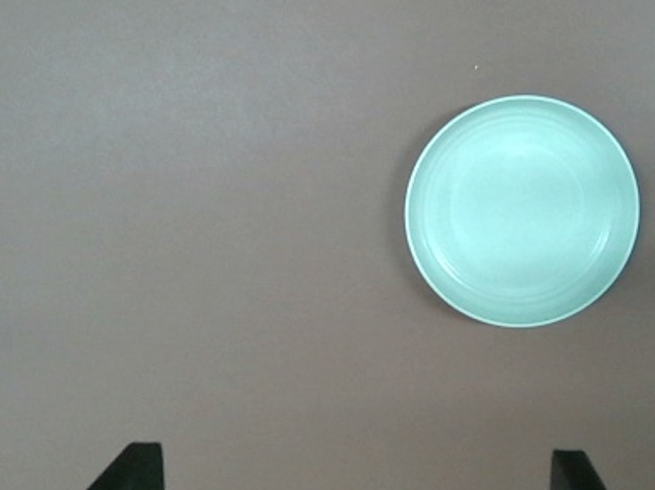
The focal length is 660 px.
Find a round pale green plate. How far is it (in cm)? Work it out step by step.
Location: (523, 192)
Edge pixels: (406, 211), (638, 211)
Span in pixels = 638 - 406 = 232 px
Real span ~ 18.4 cm
Depth = focal length * real span / span in pixels = 660 * 18.4 / 232 = 52.3 cm
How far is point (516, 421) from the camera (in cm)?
56.2
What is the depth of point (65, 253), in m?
0.563
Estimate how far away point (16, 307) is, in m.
0.571
